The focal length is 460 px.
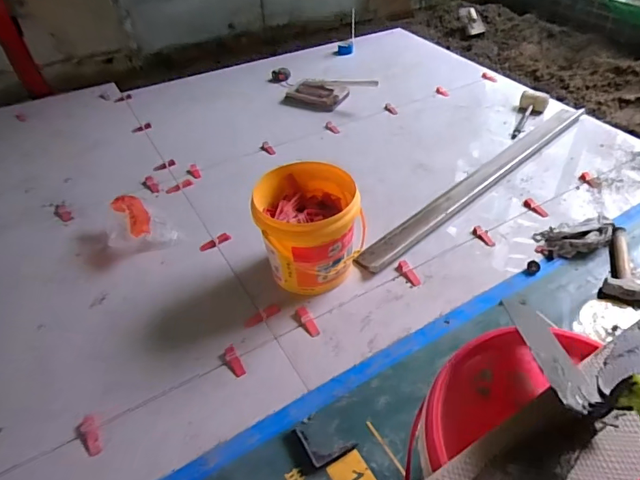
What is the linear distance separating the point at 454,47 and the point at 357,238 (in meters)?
1.672

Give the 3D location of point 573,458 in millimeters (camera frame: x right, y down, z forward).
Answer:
(279, 239, 487)

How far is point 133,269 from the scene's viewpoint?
1238 millimetres

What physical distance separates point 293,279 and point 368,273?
0.203m

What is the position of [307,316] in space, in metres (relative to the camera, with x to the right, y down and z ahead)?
(-0.027, 0.180, 1.094)

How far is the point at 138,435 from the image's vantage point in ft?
2.896

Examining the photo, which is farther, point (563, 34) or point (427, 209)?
point (563, 34)

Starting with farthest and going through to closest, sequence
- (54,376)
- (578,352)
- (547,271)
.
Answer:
(547,271), (54,376), (578,352)

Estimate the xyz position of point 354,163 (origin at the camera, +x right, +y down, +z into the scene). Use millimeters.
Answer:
(126, -274, 1639)

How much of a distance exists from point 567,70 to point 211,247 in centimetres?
174.7

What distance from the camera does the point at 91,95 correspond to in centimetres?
198.6

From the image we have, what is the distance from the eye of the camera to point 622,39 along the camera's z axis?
2.230 metres

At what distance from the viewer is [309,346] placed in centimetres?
103.5

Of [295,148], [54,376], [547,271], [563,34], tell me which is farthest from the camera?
[563,34]

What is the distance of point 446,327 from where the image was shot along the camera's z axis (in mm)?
1050

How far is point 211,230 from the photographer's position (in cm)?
135.8

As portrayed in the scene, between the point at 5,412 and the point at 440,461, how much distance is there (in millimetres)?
818

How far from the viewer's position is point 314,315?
1.096m

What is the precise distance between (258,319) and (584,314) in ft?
2.535

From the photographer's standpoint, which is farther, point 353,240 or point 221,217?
point 221,217

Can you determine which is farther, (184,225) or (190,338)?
(184,225)

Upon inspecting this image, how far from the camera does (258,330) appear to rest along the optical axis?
1.073 meters

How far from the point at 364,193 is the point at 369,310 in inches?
22.82
